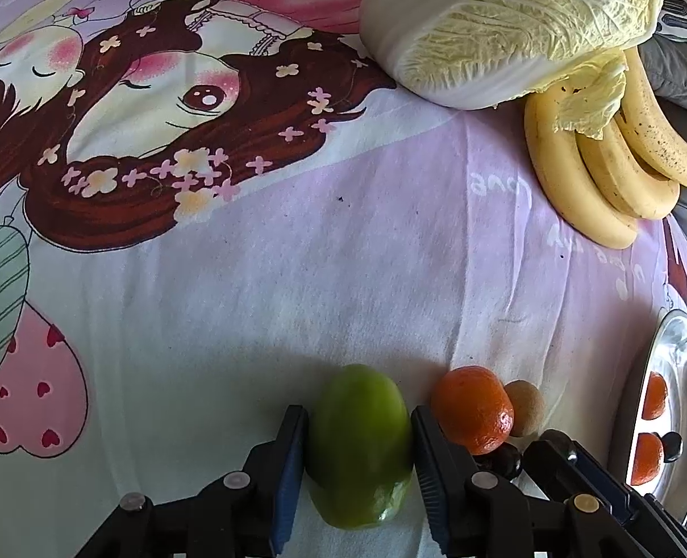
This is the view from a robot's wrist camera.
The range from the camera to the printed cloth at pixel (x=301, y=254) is 5.5 inches.
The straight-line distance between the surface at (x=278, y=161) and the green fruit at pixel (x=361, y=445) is 4.7 inches.
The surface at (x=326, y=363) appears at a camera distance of 5.1 inches.
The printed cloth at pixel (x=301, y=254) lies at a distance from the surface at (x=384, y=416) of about 2.8 inches.
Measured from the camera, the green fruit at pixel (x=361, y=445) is 3.8 inches away.
